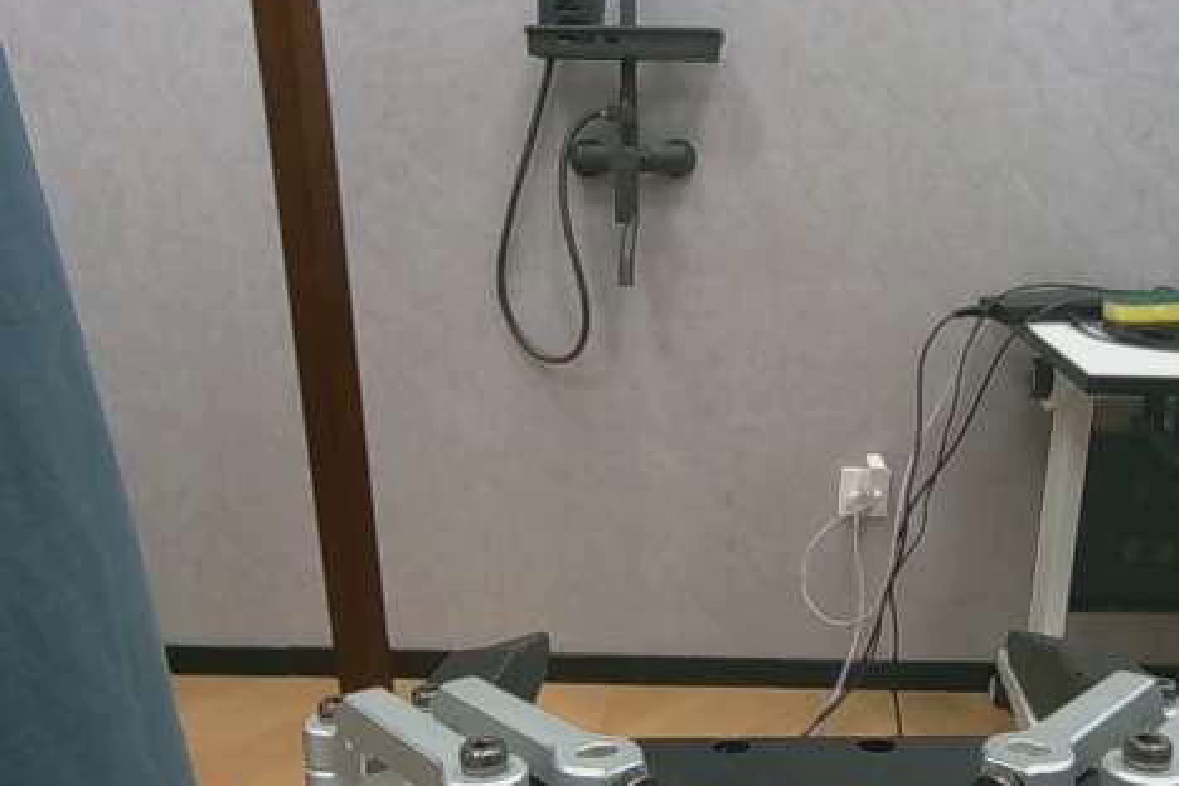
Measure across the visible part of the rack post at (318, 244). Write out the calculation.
True size ≈ 4.8 cm
Edge pixels: (283, 249), (343, 242)
Size in the image = √((343 − 283)² + (249 − 242)²) = 60 px
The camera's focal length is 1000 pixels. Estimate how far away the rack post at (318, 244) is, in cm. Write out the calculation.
Distance = focal length × true size ÷ size in the image = 1000 × 4.8 ÷ 60 = 80.0 cm
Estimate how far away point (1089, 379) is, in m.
1.123
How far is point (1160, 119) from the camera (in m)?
1.530
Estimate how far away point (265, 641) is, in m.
1.832
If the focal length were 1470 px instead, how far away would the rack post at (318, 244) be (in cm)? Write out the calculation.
Distance = focal length × true size ÷ size in the image = 1470 × 4.8 ÷ 60 = 117.6 cm
